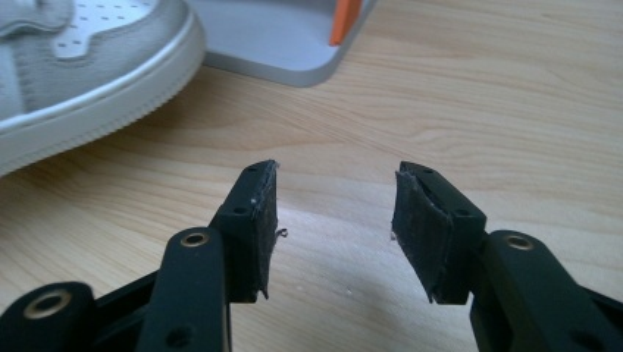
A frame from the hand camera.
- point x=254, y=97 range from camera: 19.6 centimetres.
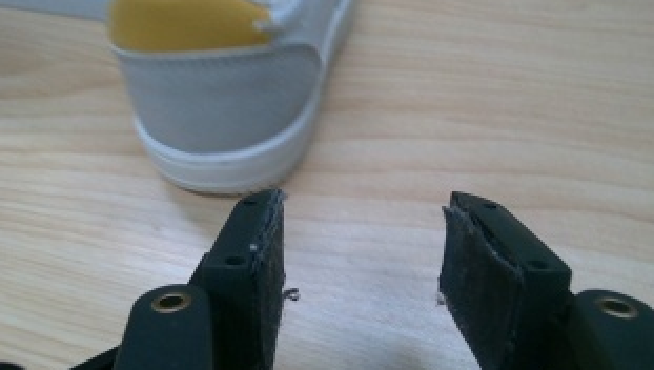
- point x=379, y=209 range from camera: 15.3 centimetres.
